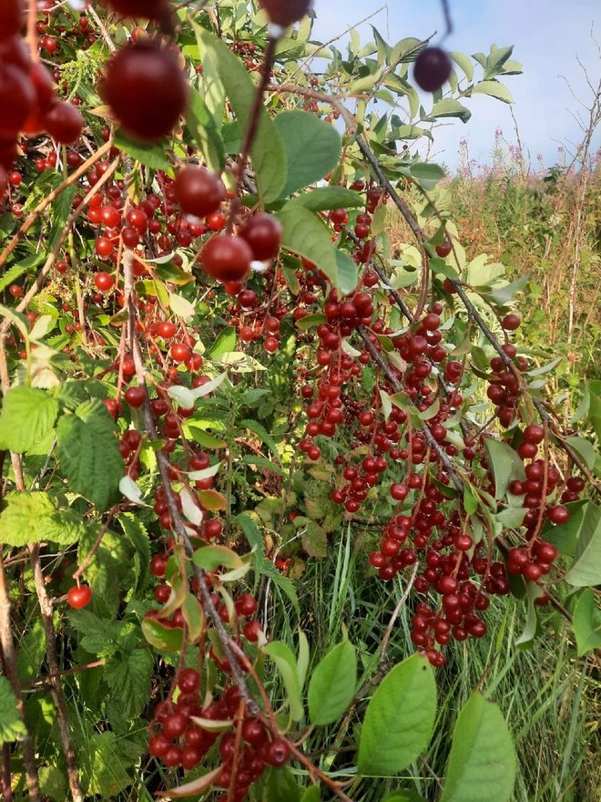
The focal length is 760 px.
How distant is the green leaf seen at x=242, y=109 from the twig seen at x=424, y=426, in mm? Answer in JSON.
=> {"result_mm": 231}
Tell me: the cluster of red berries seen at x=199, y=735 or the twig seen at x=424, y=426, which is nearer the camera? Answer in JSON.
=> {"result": "cluster of red berries"}
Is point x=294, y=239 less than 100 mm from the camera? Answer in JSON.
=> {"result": false}
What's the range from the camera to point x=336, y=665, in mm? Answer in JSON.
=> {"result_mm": 282}
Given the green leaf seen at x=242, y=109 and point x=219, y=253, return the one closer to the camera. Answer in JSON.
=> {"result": "point x=219, y=253"}
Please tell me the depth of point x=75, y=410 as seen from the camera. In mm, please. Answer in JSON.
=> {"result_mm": 318}
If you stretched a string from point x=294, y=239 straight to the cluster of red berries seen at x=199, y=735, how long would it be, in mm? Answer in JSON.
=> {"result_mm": 182}
